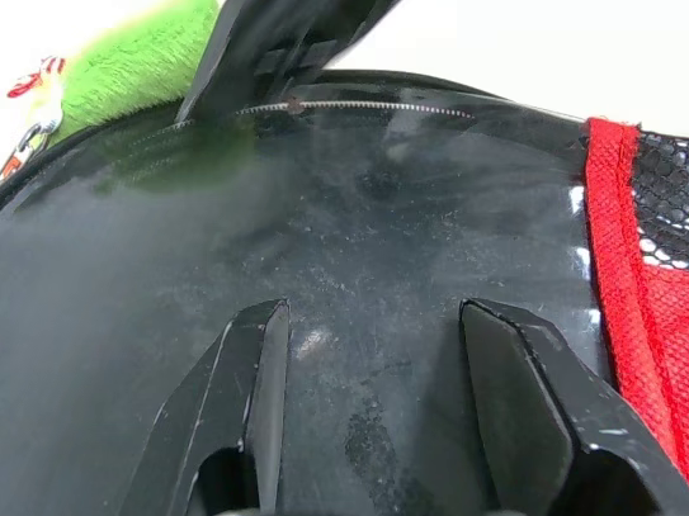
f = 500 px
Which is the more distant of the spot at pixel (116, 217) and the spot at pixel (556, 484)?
spot at pixel (116, 217)
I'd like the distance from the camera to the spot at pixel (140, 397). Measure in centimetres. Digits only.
10.8
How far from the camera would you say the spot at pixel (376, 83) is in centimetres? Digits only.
16.9
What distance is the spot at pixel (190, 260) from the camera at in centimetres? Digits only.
13.5
